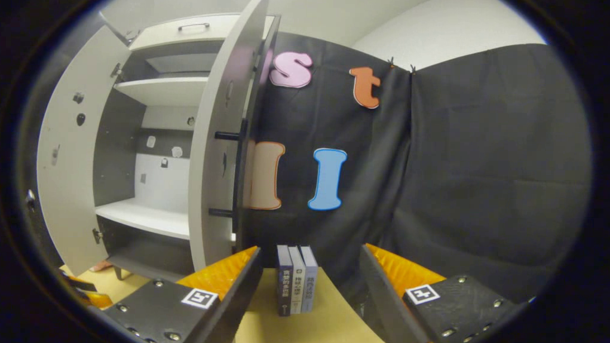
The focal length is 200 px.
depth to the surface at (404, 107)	87 cm
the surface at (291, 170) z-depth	84 cm
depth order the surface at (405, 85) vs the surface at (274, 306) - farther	the surface at (405, 85)
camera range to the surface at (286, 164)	83 cm
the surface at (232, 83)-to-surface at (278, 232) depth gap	64 cm
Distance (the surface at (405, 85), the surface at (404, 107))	16 cm
